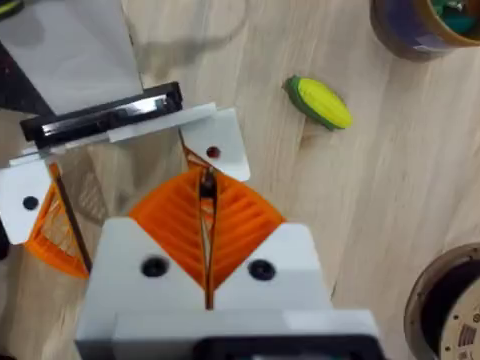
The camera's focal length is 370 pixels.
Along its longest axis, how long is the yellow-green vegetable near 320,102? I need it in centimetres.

9.3 centimetres

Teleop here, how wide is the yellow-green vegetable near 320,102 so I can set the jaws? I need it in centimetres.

4.0 centimetres

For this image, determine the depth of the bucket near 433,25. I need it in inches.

14.2 inches

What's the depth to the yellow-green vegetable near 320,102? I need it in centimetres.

41.2 centimetres

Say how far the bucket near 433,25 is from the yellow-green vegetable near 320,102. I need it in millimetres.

126 millimetres

